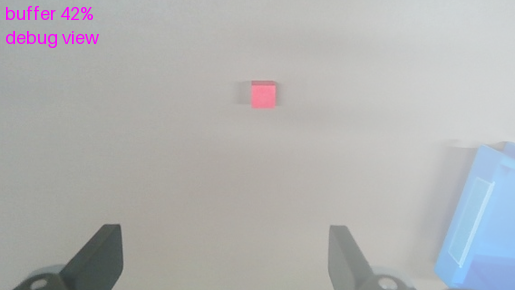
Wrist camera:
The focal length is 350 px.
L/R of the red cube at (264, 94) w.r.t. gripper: Right.
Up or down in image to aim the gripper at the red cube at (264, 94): Up.
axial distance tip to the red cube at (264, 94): 36.3 centimeters.
